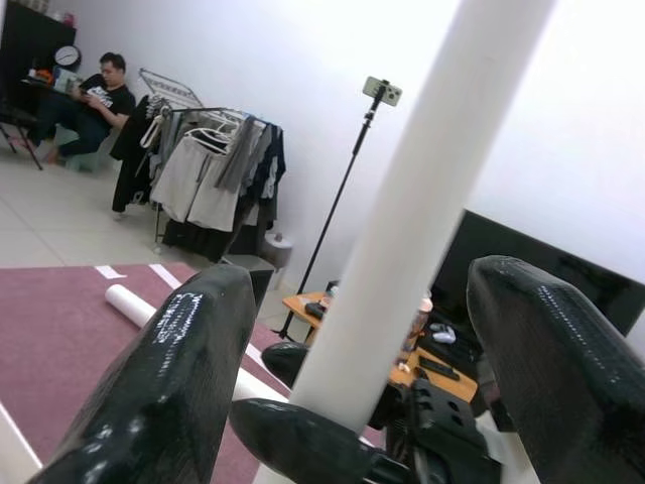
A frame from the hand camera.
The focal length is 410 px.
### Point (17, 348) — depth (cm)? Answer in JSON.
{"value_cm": 41.9}

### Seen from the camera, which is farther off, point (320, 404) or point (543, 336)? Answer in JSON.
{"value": "point (320, 404)"}

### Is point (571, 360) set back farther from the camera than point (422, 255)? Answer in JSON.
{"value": false}

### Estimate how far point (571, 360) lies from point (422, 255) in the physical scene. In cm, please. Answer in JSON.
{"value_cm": 10.3}

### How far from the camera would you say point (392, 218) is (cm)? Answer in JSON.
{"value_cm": 16.4}

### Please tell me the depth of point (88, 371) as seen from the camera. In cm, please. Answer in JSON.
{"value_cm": 42.2}

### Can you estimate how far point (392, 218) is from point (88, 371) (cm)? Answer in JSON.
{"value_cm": 40.3}

